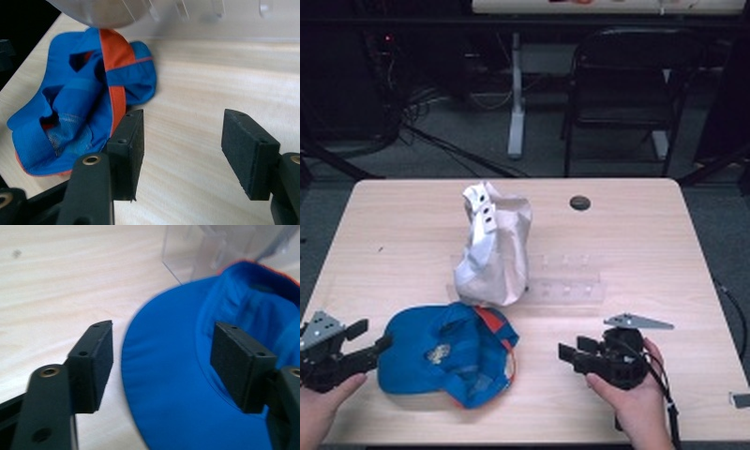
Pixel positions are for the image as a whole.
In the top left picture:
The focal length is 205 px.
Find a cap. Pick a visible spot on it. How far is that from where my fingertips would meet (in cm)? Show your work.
Where the fingertips would meet: at (182, 124), depth: about 11.2 cm
Cap: at (80, 107), depth: about 22.2 cm
Ahead = object depth - fingertip depth = 22.2 - 11.2 = 11.0 cm
Right of the fingertips: about -10.2 cm
Down from the fingertips: about -1.2 cm
Straight-line distance = sqrt(ahead^2 + right^2 + down^2) = sqrt(11.0^2 + (-10.2)^2 + (-1.2)^2) = 15.0 cm
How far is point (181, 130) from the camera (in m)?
0.182
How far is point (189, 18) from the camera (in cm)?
20.0
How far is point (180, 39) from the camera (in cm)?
24.0
